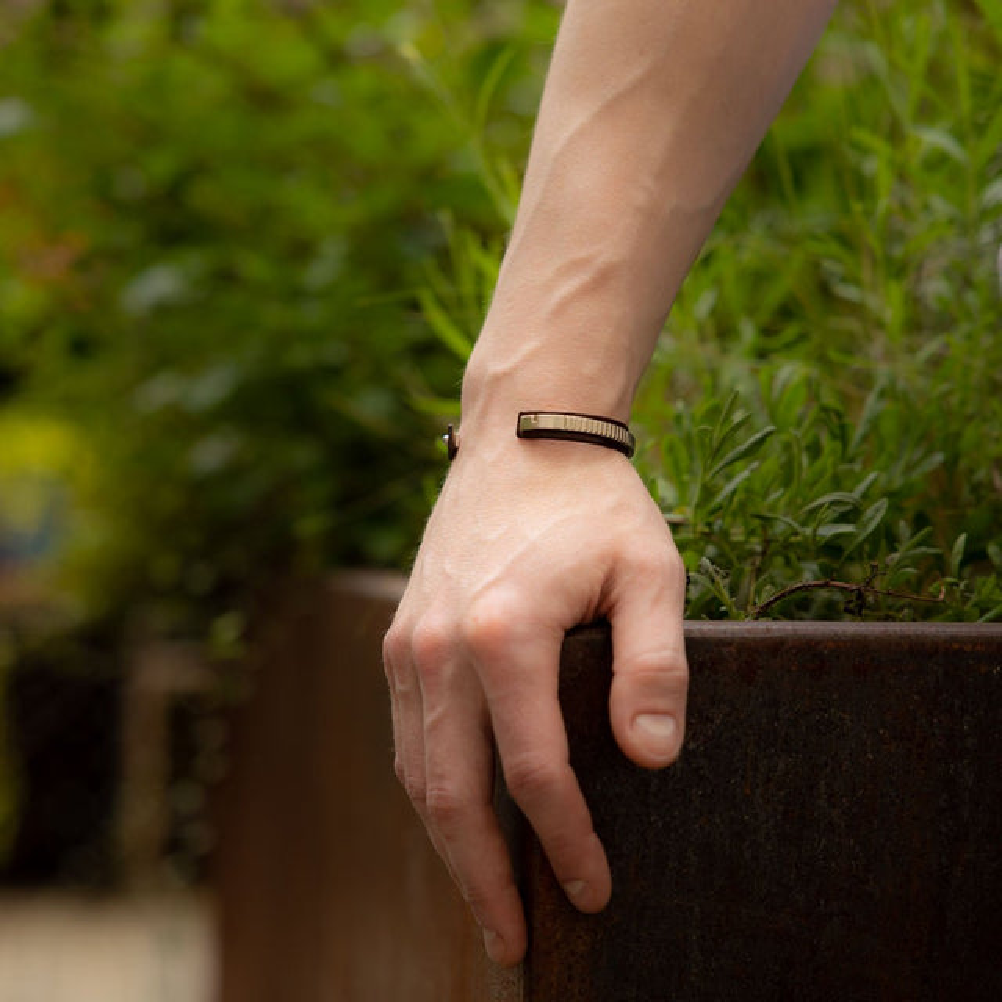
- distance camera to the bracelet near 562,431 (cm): 68.7
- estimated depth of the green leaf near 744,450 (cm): 77.2
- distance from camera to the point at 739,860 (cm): 69.3
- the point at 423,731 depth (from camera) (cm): 67.6
